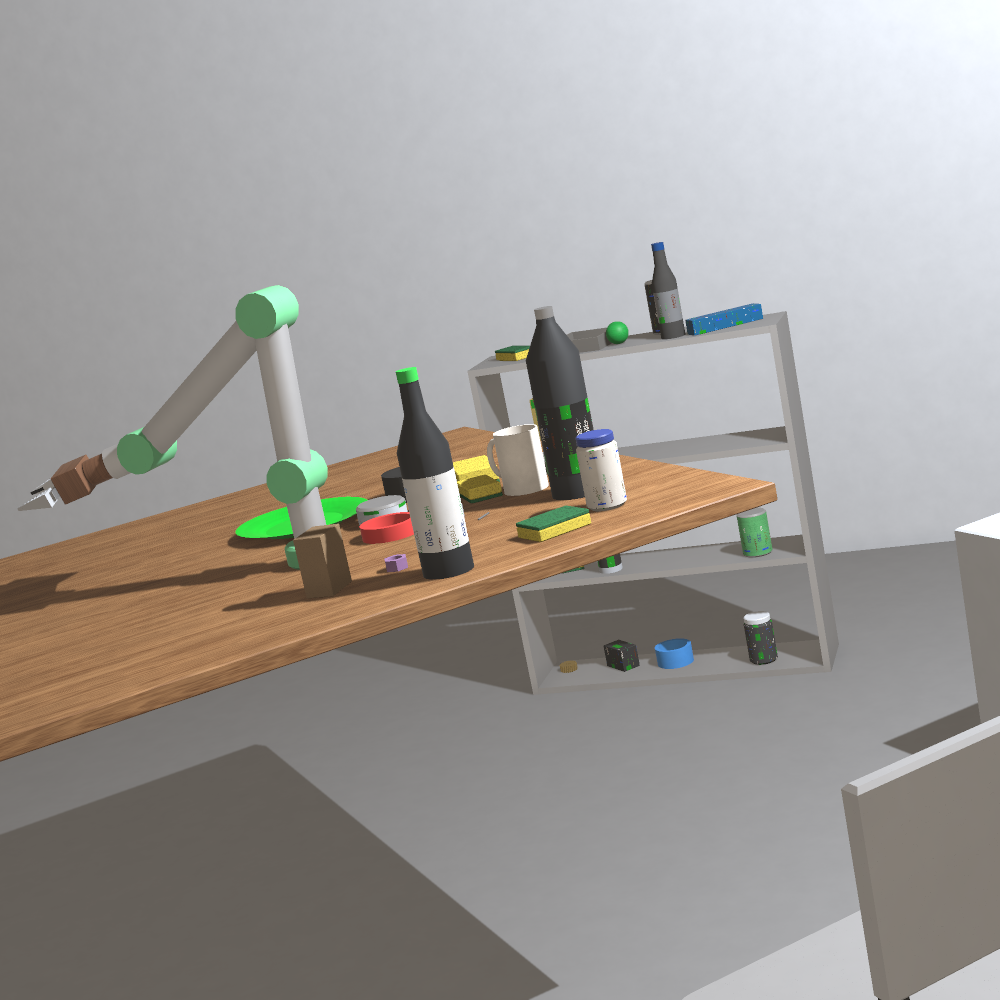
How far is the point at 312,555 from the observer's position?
2.305 metres

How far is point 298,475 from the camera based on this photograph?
2465mm

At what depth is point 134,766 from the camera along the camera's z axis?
4.297 meters

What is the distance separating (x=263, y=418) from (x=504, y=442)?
280.2 cm

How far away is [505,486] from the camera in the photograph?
8.930 ft

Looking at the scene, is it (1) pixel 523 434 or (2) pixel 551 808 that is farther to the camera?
(2) pixel 551 808

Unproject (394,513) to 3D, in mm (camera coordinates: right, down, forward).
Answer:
(-175, 22, 2651)

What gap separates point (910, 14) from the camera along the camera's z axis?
4435 millimetres

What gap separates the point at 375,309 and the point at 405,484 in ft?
9.645

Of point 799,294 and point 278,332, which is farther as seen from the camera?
point 799,294

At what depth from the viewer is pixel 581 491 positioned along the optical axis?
259.7cm

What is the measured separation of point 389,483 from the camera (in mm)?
2829

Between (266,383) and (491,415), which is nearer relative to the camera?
(266,383)

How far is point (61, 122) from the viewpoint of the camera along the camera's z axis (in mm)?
5287

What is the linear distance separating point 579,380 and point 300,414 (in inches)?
17.82

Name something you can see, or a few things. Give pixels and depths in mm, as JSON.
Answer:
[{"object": "sponge", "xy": [479, 488], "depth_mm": 2715}]

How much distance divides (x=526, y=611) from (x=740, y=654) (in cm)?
56.9

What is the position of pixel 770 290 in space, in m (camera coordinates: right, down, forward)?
(0.806, -0.624, 4.756)
